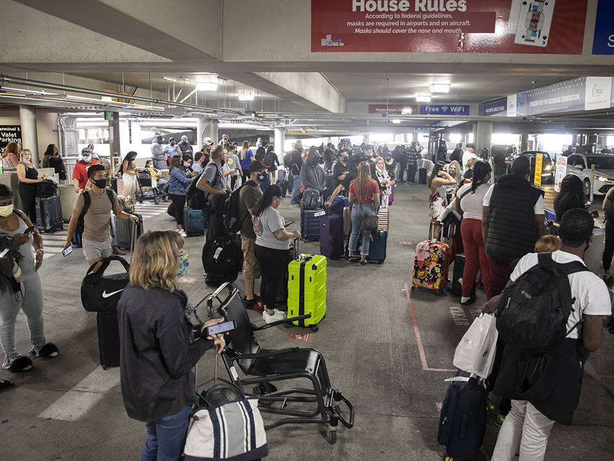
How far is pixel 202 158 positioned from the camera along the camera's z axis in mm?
11585

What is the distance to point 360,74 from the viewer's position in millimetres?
11493

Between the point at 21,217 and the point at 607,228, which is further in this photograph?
the point at 607,228

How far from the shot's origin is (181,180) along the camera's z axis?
9.82 meters

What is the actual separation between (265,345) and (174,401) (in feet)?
8.50

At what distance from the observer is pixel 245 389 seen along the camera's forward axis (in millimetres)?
4167

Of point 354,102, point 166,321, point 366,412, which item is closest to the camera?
point 166,321

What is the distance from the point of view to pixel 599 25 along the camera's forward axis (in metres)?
4.43

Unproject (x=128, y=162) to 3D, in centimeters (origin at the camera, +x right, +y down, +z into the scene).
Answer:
(-349, -134, 915)

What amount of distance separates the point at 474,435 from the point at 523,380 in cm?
66

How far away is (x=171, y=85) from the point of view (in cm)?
1547

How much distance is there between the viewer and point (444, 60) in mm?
4650

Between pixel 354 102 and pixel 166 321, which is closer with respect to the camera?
pixel 166 321

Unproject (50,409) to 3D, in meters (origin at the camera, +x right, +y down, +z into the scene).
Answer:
(-2.07, 1.44, 3.80)

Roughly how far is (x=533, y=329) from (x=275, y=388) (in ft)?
7.35

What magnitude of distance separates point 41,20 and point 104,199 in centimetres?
202

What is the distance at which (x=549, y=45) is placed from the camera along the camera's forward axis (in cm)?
451

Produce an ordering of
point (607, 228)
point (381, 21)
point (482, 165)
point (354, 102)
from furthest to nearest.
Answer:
point (354, 102), point (607, 228), point (482, 165), point (381, 21)

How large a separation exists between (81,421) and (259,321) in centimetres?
229

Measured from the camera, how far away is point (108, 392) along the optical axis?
4043mm

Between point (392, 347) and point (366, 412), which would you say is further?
point (392, 347)

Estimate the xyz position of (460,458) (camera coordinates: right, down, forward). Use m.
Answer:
(1.04, 1.54, 3.13)

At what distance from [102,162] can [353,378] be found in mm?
9520
